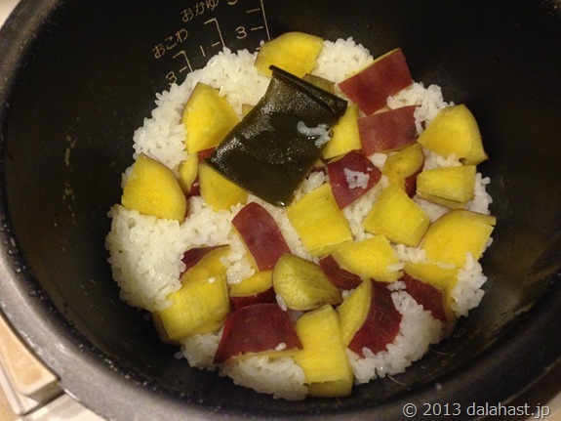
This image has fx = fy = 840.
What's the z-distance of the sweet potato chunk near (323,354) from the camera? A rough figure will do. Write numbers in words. three hundred thirty millimetres
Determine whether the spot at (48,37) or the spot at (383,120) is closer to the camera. the spot at (48,37)
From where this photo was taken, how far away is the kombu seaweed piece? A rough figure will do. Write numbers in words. three hundred seventy-one millimetres
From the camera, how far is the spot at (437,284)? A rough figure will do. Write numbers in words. three hundred fifty-one millimetres
